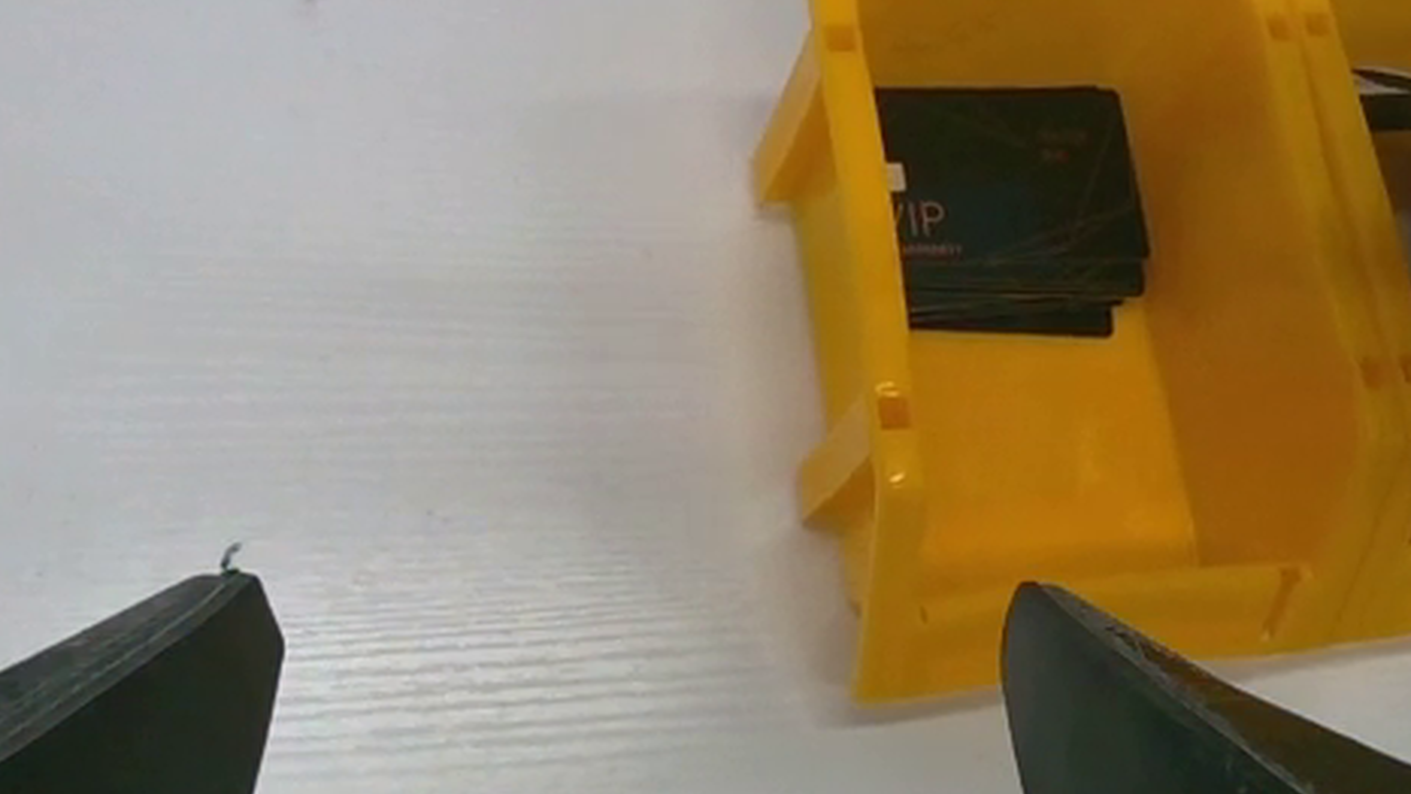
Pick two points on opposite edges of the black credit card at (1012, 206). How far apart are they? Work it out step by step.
True span ≈ 7.0 cm
Endpoints: (1011, 90), (1015, 332)
Span in pixels = √((1015 − 1011)² + (332 − 90)²) = 242 px
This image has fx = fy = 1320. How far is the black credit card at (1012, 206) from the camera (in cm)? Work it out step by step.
Depth = focal length × true span / span in pixels = 1320 × 7.0 / 242 = 38.2 cm
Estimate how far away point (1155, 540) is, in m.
0.355
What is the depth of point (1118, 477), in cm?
35.8
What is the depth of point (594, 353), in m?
0.350
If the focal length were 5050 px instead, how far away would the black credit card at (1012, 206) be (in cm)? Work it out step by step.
Depth = focal length × true span / span in pixels = 5050 × 7.0 / 242 = 146.1 cm
